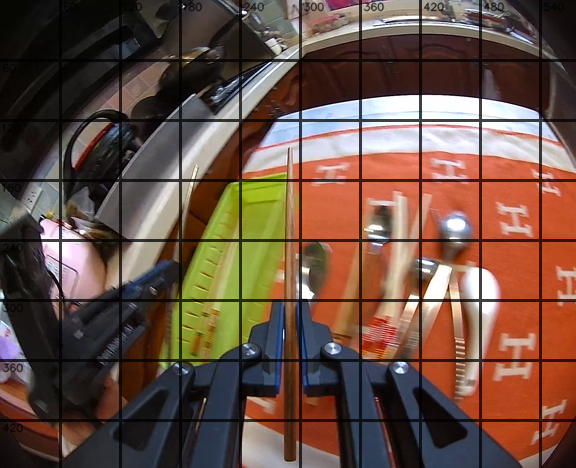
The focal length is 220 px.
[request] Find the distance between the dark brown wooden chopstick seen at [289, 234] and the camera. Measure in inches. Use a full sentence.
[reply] The dark brown wooden chopstick seen at [289, 234] lies at roughly 5.8 inches from the camera.
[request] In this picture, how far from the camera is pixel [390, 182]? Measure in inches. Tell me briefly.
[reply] Looking through the camera, pixel [390, 182] is about 10.1 inches away.
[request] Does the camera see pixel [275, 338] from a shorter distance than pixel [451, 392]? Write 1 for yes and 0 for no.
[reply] 1
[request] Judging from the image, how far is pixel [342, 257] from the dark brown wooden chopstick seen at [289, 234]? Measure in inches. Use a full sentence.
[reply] Measured in 3D, the distance from pixel [342, 257] to the dark brown wooden chopstick seen at [289, 234] is 4.5 inches.
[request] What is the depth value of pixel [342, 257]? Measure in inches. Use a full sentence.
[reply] In this image, the depth of pixel [342, 257] is roughly 9.6 inches.
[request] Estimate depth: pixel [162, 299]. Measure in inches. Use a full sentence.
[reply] From where the picture was taken, pixel [162, 299] is about 14.5 inches away.
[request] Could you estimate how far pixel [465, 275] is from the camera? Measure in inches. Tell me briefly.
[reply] Measured from the camera, pixel [465, 275] is 6.4 inches away.
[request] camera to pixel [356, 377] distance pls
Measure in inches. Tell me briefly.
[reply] The distance between the lens and pixel [356, 377] is 2.5 inches.
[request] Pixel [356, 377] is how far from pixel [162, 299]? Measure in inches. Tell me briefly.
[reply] The estimated distance from pixel [356, 377] to pixel [162, 299] is 16.1 inches.
